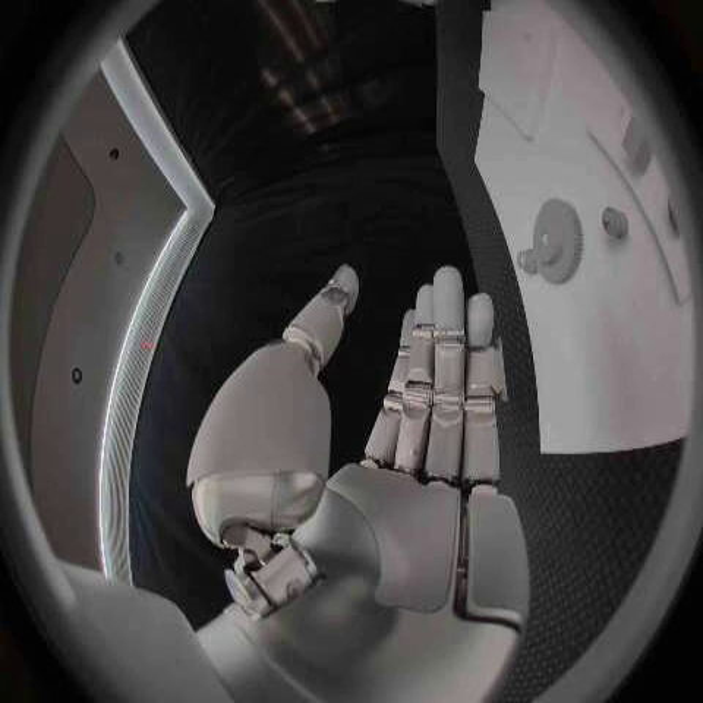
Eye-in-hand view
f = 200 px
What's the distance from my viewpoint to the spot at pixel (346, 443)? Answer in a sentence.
It's 63 cm away.
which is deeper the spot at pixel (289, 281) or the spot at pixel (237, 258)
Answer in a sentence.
The farther one is the spot at pixel (237, 258).
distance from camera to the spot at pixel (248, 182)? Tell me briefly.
Roughly 118 cm from the viewpoint.
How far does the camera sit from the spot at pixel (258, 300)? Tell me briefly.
Depth: 90 cm.
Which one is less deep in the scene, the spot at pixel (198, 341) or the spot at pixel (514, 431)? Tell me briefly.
Looks like the spot at pixel (514, 431).
